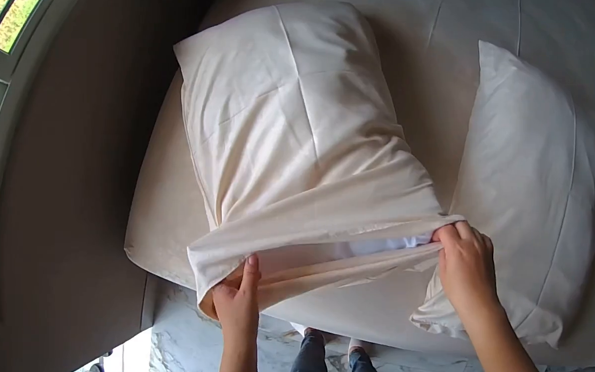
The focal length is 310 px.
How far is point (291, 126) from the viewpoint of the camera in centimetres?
43.0

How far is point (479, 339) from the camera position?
10.38 inches

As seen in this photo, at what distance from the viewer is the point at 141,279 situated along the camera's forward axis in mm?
998

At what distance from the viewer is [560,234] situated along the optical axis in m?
0.397

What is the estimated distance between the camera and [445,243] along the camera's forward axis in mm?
327

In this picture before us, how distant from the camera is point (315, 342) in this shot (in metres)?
0.970

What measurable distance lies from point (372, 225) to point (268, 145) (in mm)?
188

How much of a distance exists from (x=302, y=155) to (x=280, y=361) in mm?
953

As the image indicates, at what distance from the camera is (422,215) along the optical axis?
364mm

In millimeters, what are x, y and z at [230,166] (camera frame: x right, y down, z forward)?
(-103, -32, 466)

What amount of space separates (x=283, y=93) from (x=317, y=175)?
0.136m

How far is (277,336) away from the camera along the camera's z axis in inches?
41.68

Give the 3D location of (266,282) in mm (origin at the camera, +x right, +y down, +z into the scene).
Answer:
(-48, 139, 430)

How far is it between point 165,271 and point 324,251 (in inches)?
17.01

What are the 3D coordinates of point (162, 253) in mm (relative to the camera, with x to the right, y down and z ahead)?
(-315, 143, 646)

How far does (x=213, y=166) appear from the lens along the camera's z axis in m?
0.481
